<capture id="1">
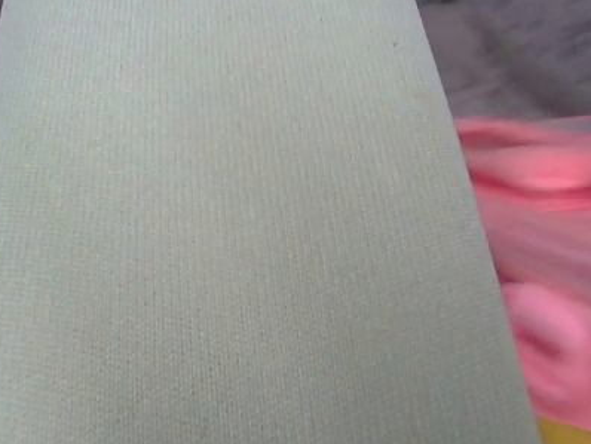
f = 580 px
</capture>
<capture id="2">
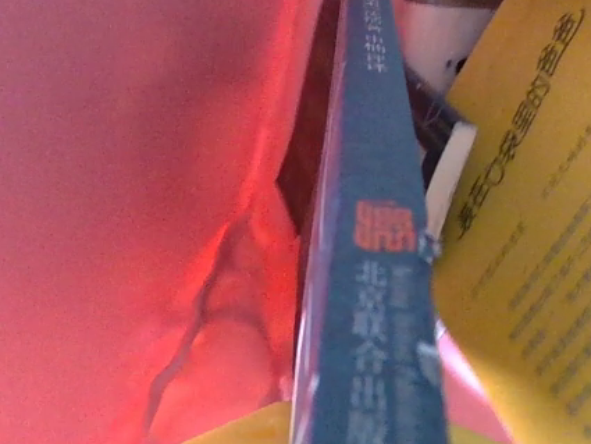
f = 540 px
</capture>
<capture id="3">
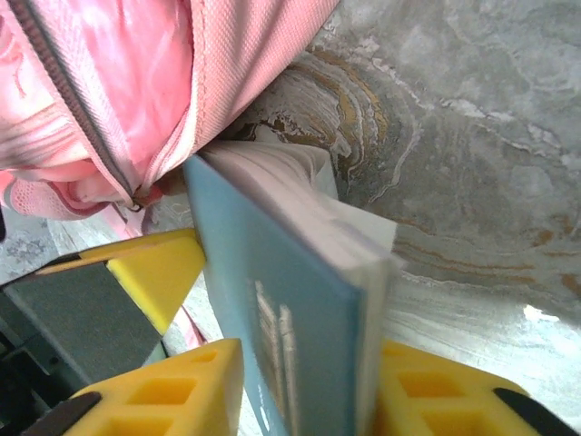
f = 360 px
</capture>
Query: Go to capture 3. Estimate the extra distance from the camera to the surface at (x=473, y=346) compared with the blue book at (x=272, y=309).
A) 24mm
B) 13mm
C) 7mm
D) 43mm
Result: A)
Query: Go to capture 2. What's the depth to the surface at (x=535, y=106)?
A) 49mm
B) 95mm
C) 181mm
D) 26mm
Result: C)
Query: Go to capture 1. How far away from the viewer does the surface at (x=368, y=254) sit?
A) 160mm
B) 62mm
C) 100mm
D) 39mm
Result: B)
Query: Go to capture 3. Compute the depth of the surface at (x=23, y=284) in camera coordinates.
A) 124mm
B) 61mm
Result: A)
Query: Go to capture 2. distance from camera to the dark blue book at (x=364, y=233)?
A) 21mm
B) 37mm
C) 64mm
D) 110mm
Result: C)
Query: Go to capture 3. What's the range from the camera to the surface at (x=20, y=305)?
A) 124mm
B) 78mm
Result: A)
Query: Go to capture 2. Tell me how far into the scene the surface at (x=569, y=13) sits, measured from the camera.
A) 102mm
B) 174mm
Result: B)
